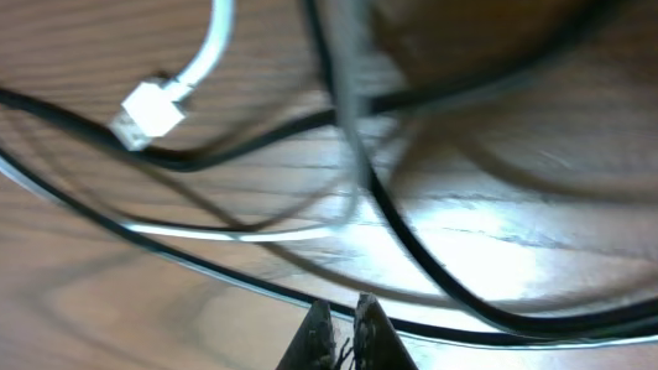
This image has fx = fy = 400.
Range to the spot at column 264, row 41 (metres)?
0.110 metres.
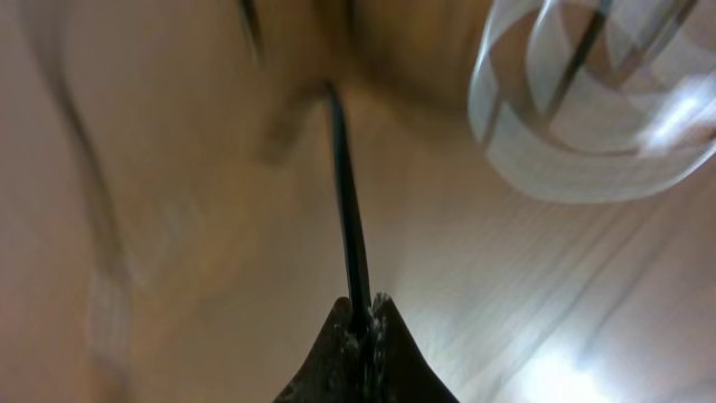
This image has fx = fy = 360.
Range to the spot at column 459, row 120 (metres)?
0.199 metres.
